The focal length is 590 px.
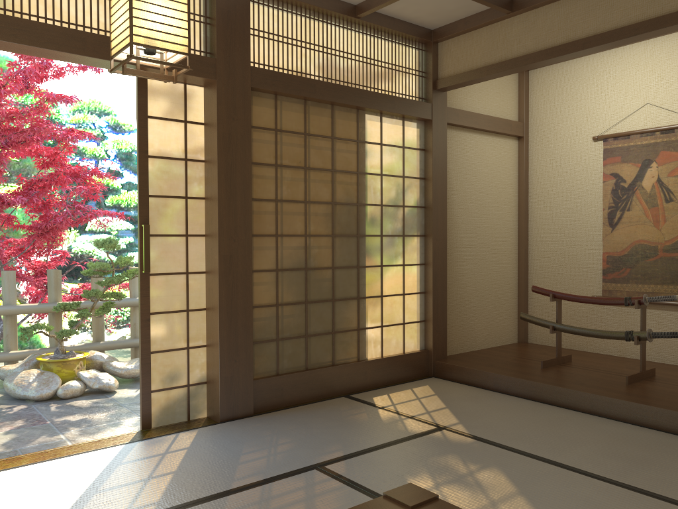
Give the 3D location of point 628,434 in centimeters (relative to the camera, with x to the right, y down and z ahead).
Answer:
(175, 109, 356)

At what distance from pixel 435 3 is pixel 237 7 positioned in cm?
156

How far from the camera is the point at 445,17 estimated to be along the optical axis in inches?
188

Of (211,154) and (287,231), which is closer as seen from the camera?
(211,154)

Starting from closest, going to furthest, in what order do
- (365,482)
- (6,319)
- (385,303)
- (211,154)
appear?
(365,482) < (211,154) < (385,303) < (6,319)

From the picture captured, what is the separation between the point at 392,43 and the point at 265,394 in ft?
9.86

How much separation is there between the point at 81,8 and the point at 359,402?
311 centimetres

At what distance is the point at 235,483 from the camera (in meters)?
2.86

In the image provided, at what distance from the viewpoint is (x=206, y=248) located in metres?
3.94

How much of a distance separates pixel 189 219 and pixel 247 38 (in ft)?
4.17

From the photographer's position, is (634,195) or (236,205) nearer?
(236,205)

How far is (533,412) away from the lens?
402cm

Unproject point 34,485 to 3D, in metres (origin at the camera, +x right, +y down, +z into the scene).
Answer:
(-1.48, 1.12, 2.85)

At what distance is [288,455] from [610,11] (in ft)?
11.5

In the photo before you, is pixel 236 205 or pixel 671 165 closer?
pixel 236 205

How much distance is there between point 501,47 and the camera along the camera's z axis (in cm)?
459

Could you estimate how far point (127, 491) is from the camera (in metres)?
2.78

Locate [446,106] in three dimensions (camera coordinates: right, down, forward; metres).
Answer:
(0.95, -1.30, 5.18)

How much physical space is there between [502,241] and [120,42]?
4.50 m

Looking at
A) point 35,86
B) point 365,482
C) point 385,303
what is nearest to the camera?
point 365,482

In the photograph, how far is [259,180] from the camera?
4.11m

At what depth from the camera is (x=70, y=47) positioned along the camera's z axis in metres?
3.24

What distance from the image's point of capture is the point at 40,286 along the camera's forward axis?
6.55m
